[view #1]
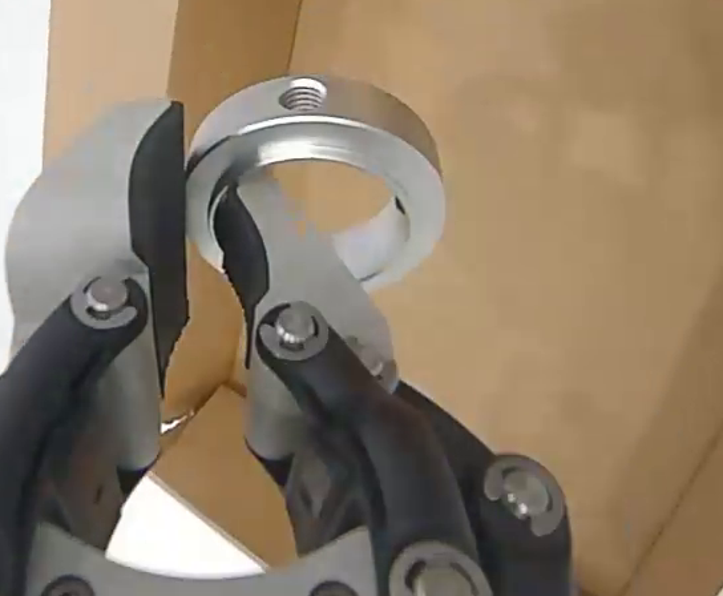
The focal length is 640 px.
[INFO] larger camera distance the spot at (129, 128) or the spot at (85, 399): spot at (129, 128)
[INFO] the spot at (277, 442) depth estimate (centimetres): 9
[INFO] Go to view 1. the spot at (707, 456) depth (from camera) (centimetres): 28
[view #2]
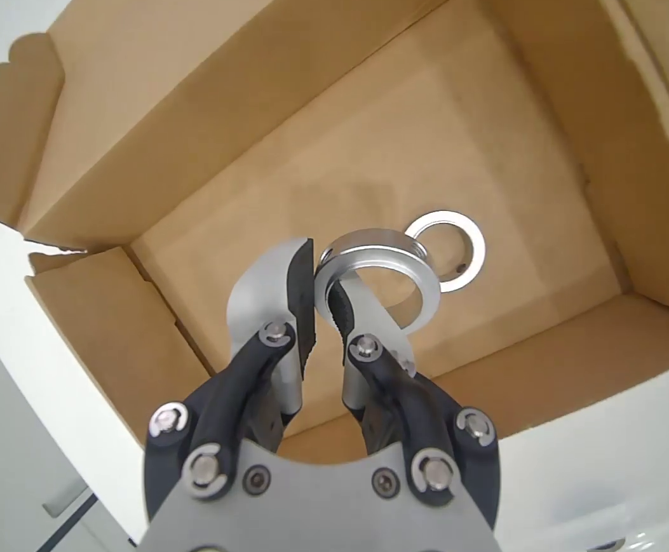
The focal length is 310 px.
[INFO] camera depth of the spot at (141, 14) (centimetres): 20
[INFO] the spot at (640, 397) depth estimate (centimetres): 20
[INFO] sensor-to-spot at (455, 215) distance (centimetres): 18
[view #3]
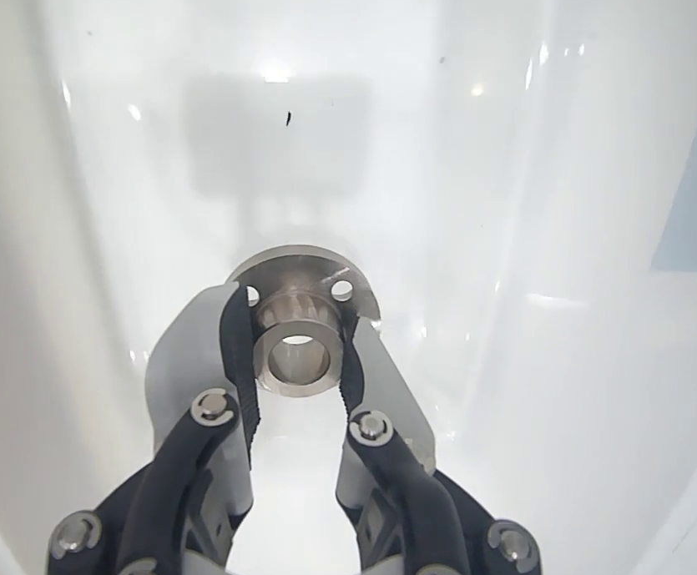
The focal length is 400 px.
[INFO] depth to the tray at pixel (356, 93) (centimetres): 15
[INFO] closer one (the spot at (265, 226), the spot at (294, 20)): spot at (294, 20)
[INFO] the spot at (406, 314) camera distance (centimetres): 19
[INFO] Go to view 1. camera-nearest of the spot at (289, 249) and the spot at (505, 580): spot at (505, 580)
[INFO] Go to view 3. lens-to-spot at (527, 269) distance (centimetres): 19
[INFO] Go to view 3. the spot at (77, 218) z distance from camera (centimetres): 15
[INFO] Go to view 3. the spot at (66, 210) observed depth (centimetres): 15
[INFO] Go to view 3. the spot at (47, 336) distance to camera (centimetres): 17
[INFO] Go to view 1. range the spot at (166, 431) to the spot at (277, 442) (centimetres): 28
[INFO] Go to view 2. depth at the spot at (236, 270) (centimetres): 22
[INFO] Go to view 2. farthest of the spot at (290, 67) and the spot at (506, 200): spot at (506, 200)
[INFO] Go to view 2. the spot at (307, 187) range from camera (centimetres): 20
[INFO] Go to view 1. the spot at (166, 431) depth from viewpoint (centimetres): 35
